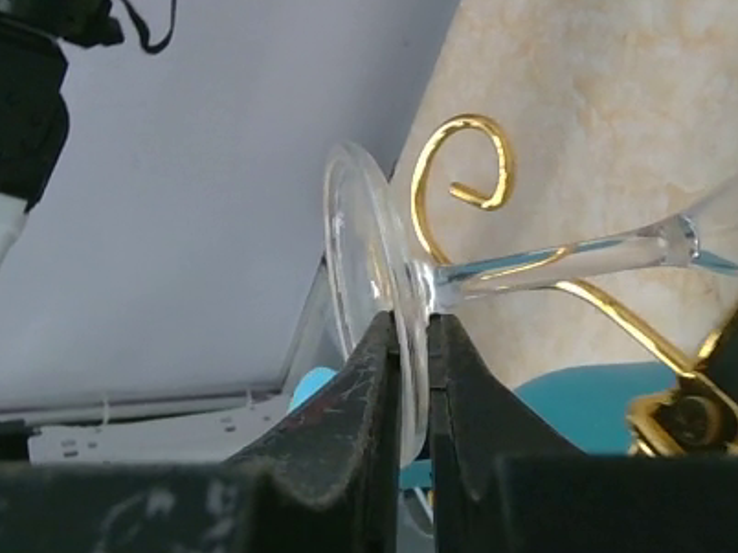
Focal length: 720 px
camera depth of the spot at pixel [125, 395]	898 millimeters
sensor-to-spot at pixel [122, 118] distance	683 millimeters
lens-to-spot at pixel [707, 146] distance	431 millimeters
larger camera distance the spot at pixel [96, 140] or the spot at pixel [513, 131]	the spot at pixel [96, 140]
